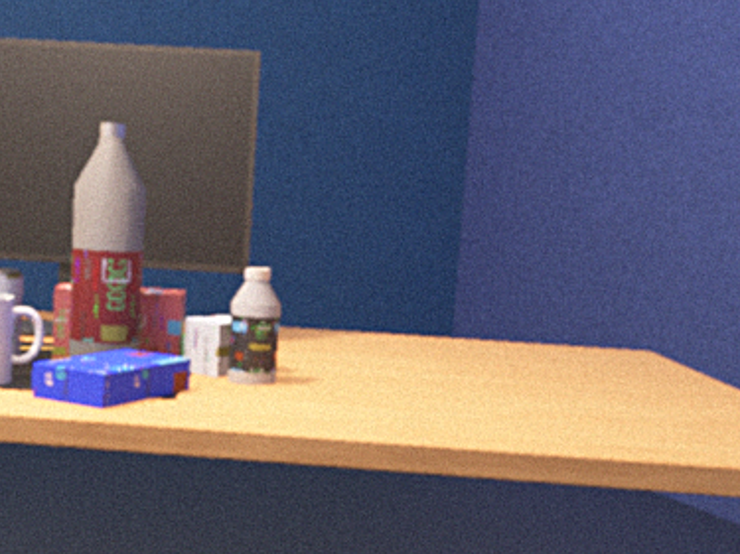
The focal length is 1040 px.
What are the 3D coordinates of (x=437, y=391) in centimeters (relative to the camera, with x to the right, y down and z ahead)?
(8.5, 14.6, 133.3)

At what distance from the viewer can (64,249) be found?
1651 millimetres

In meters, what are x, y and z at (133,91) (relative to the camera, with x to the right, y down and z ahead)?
(-0.375, -0.295, 1.642)

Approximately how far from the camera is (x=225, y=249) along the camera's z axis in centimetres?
166.2

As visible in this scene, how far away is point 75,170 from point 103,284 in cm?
45.3

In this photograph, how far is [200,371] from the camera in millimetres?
1326

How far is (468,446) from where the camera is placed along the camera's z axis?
1007 millimetres

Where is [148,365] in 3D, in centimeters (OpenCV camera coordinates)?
(-24.2, 9.7, 112.2)

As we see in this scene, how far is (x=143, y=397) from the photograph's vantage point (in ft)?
3.657

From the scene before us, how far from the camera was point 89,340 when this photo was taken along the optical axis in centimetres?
125.9

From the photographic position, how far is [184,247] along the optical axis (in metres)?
1.659

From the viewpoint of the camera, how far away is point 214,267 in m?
1.664

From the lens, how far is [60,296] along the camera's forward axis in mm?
1346
